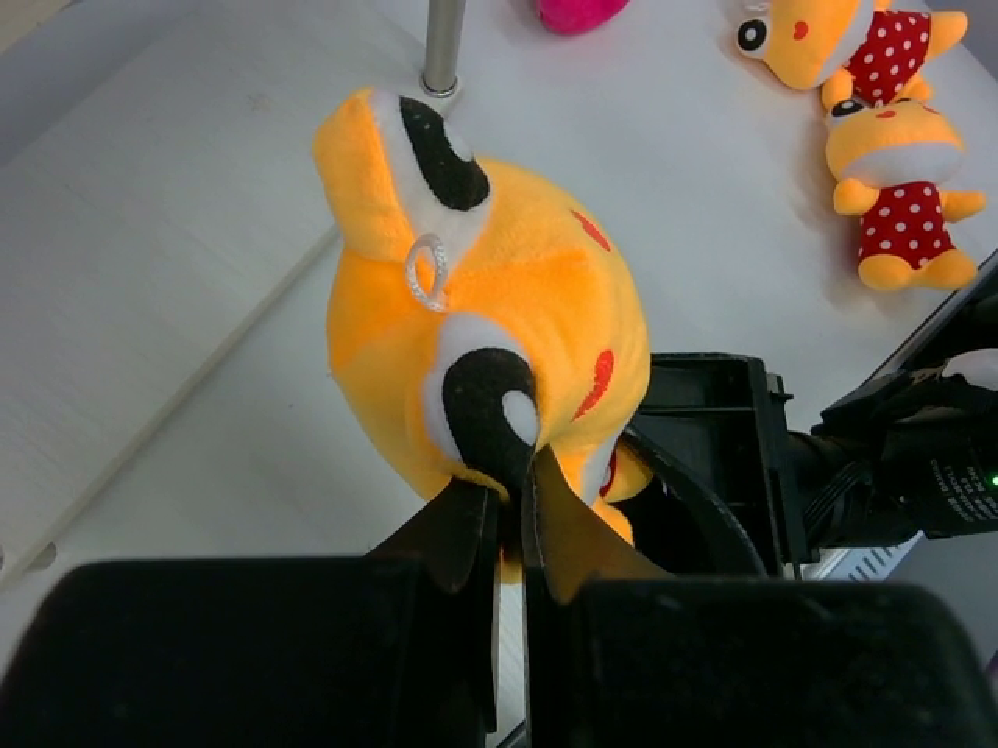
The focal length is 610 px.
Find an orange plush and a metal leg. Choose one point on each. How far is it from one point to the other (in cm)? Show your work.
Orange plush: pixel (490, 335), depth ≈ 11.7 cm
Metal leg: pixel (434, 86), depth ≈ 48.4 cm
Difference in the image plane ≈ 22.9 cm
Depth difference = 48.4 − 11.7 = 36.7 cm
Total distance = √(difference in the image plane² + depth difference²) = √(22.9² + 36.7²) = 43.3 cm
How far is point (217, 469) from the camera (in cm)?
46.1
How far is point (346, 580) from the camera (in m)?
0.03
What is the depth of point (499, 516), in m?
0.10
